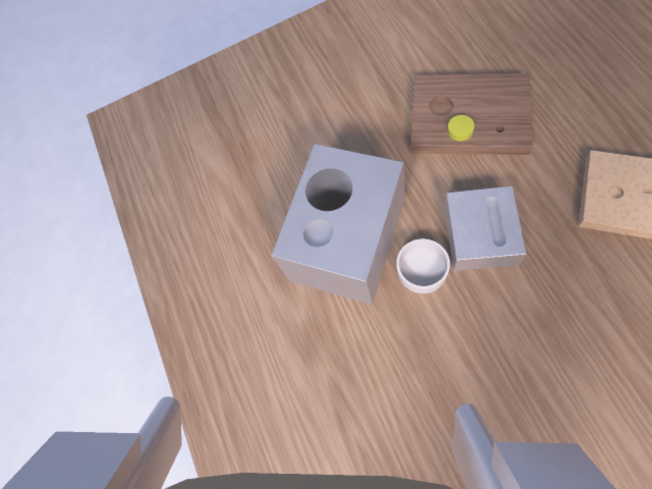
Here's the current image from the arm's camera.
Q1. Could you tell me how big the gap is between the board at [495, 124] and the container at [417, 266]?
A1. roughly 108 mm

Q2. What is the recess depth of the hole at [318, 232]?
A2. roughly 9 mm

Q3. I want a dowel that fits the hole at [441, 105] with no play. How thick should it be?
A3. roughly 26 mm

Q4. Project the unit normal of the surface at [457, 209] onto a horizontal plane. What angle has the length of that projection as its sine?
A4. roughly 0 deg

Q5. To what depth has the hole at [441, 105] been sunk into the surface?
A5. roughly 6 mm

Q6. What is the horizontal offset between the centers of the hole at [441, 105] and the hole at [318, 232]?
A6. roughly 208 mm

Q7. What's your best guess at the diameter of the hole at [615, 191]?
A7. roughly 14 mm

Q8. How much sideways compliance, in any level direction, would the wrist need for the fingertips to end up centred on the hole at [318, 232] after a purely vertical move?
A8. roughly 173 mm

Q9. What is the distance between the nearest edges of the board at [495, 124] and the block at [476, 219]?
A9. roughly 54 mm

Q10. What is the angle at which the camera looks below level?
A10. roughly 67 deg

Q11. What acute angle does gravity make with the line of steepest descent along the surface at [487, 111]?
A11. roughly 90 deg

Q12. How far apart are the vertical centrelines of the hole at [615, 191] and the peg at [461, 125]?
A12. roughly 160 mm

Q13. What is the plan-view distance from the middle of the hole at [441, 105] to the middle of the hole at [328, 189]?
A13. roughly 169 mm

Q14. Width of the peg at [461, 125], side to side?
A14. roughly 26 mm

